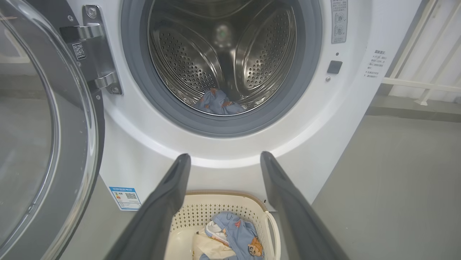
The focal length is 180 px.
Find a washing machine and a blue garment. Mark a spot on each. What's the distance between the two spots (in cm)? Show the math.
Washing machine: pixel (127, 60), depth ≈ 28.4 cm
Blue garment: pixel (239, 229), depth ≈ 44.0 cm
Gap in the image plane ≈ 41.5 cm
Depth gap = 44.0 - 28.4 = 15.6 cm
Total distance = √(gap in the image plane² + depth gap²) = √(41.5² + 15.6²) = 44.3 cm
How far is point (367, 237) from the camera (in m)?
0.495
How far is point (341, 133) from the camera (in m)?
0.372
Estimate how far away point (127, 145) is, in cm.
35.7
